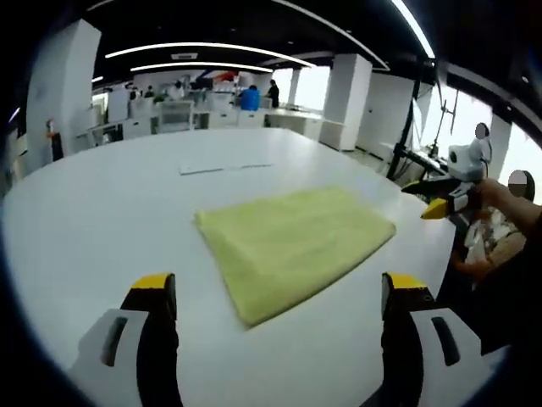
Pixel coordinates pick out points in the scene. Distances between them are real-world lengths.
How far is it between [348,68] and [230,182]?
456.3 cm

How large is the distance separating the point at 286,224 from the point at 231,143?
53.4 cm

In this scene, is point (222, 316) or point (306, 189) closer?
point (222, 316)

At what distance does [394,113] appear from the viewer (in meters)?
3.639

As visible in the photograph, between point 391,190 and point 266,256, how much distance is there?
538 millimetres

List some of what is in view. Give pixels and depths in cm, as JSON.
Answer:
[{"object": "rectangle mid-surface", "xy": [292, 246], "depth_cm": 27.8}]

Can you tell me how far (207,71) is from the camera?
4933 millimetres

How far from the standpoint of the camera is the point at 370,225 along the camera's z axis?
35.1 cm

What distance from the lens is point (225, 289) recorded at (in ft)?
0.648

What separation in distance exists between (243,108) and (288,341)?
2782 mm

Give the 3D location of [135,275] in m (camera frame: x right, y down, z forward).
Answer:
(-0.197, 0.105, 0.174)

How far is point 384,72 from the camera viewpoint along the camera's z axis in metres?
3.437

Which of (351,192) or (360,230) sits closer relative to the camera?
(360,230)

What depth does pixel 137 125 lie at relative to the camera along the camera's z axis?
4.771 feet

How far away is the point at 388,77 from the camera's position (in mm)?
3425

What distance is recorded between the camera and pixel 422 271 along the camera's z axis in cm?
24.4

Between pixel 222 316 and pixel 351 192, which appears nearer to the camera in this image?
pixel 222 316

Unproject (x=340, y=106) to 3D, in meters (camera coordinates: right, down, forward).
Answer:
(1.487, -2.250, 3.740)
